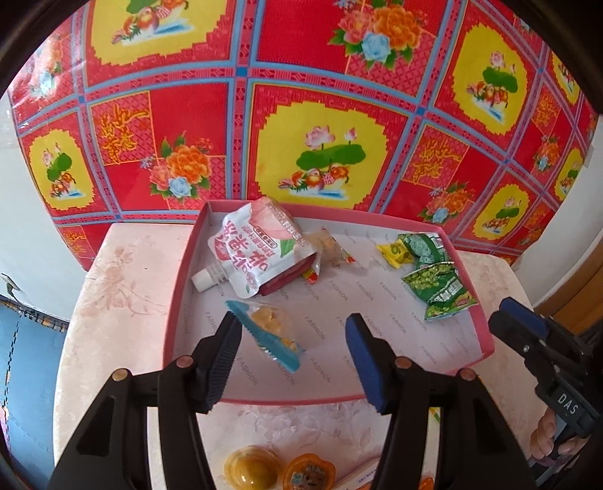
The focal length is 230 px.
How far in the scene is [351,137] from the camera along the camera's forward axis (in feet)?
0.554

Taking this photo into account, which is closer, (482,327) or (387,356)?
(387,356)

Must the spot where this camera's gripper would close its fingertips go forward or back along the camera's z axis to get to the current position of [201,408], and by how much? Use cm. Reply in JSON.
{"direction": "back", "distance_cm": 7.3}

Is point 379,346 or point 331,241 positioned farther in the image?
point 331,241

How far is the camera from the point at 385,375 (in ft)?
0.221

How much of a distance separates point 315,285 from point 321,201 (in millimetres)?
83

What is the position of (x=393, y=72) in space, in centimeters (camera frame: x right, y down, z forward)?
(7.7, -13.9, 12.0)

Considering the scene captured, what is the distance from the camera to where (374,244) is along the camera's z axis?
246 mm

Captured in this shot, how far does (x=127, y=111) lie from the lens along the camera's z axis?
0.123 meters

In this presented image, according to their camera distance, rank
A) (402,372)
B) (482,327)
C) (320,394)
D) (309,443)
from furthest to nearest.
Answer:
(482,327) → (320,394) → (309,443) → (402,372)

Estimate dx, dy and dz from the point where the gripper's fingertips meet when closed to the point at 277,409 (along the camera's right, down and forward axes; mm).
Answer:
(-10, 70, 2)

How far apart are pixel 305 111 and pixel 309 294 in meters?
0.150

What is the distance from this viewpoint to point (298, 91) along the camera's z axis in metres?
0.137

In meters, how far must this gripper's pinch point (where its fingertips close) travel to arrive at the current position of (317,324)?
0.055

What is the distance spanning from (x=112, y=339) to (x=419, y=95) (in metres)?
0.318

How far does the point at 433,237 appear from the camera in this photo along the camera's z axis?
222mm

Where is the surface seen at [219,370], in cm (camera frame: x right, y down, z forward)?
(-2.8, 4.4, 7.8)

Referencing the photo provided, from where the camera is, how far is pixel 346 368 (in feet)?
0.517

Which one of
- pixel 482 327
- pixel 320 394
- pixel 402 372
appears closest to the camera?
pixel 402 372

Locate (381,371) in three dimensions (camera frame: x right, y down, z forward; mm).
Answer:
(31, 40, 69)

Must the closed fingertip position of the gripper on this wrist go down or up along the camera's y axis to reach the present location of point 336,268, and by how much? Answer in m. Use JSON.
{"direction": "up", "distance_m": 0.023}

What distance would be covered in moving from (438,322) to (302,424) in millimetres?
165

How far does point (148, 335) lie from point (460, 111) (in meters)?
0.330

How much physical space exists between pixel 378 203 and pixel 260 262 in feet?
0.462

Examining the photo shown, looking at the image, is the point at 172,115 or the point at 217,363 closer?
the point at 217,363

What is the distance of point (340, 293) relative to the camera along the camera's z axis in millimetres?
200

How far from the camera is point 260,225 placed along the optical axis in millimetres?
189
